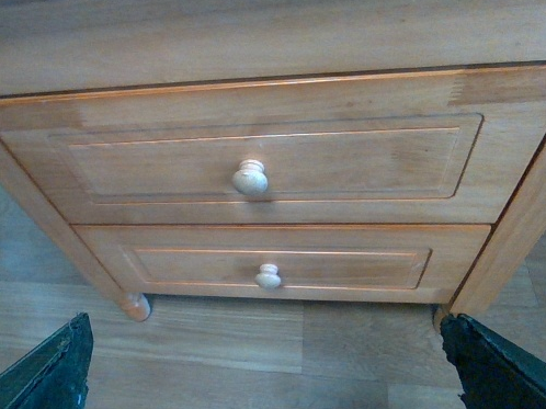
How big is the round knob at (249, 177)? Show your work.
Actual size: about 2.5 cm
Opposite edges: (249, 159), (249, 194)
Size in the image = 194 - 159 = 35 px
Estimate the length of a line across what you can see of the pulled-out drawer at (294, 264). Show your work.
Actual size: about 37.2 cm
Opposite edges: (103, 264), (471, 264)
Size in the image = 471 - 103 = 368 px
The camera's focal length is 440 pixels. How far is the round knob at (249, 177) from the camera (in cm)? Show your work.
Depth = focal length * actual size / size in the image = 440 * 2.5 / 35 = 31.4 cm
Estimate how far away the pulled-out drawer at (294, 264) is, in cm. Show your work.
Depth = focal length * actual size / size in the image = 440 * 37.2 / 368 = 44.5 cm
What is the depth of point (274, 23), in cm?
22.6
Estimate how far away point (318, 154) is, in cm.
30.0
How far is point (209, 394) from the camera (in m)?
0.56
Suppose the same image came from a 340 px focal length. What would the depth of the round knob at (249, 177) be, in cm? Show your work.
Depth = focal length * actual size / size in the image = 340 * 2.5 / 35 = 24.3 cm
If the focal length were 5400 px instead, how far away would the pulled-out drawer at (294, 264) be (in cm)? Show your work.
Depth = focal length * actual size / size in the image = 5400 * 37.2 / 368 = 545.9 cm
